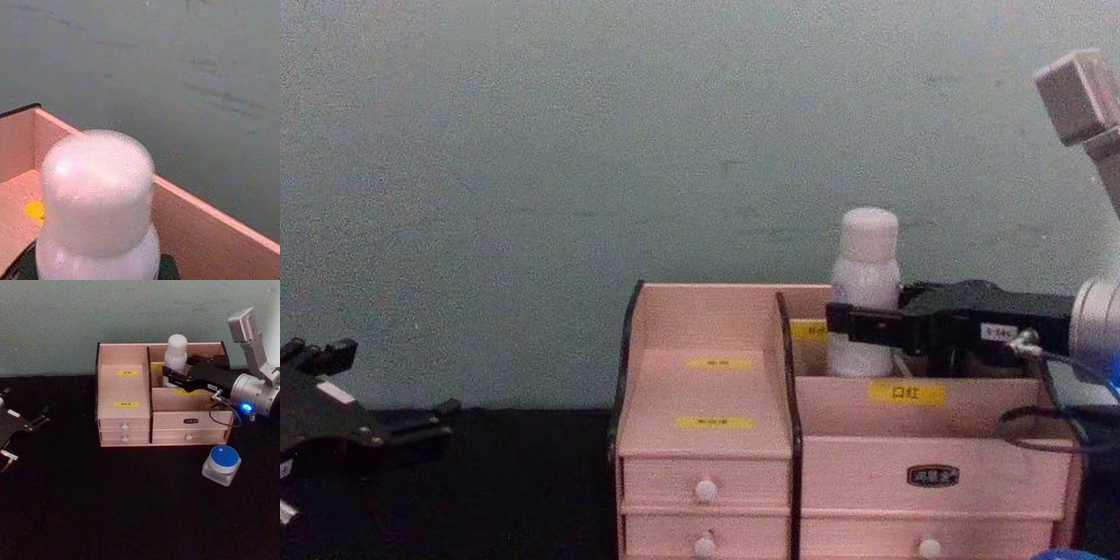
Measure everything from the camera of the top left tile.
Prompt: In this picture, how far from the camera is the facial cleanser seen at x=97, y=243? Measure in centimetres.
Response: 12 centimetres, roughly.

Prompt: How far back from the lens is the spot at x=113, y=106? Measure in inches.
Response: Its depth is about 15 inches.

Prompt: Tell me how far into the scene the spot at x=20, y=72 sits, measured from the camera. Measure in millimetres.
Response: 445 millimetres, roughly.

